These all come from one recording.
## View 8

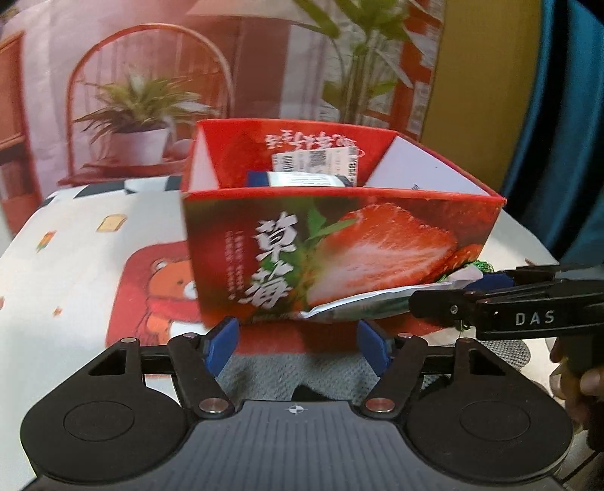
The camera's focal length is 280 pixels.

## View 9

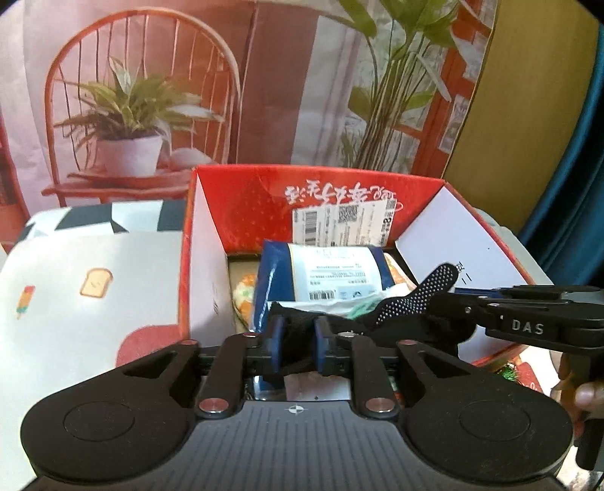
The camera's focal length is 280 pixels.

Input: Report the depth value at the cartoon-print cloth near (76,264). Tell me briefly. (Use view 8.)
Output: About 10 inches from the camera.
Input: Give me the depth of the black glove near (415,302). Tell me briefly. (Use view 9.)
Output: It's about 7 inches away.
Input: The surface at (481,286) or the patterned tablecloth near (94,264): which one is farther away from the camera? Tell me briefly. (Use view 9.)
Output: The patterned tablecloth near (94,264) lies farther out.
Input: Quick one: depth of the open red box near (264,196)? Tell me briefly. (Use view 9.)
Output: Somewhere near 11 inches.
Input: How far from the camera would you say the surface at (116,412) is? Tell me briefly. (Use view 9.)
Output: About 2 inches from the camera.
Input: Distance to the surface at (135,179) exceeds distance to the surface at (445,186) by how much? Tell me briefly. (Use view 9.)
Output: I'd say 7 inches.
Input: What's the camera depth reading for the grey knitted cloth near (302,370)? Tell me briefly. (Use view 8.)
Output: 7 inches from the camera.
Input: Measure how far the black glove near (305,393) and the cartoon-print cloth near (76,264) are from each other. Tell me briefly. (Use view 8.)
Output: The distance is about 12 inches.
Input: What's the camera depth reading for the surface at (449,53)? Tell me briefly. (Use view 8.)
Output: 20 inches or so.
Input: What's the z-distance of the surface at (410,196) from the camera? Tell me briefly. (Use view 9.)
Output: 12 inches, roughly.
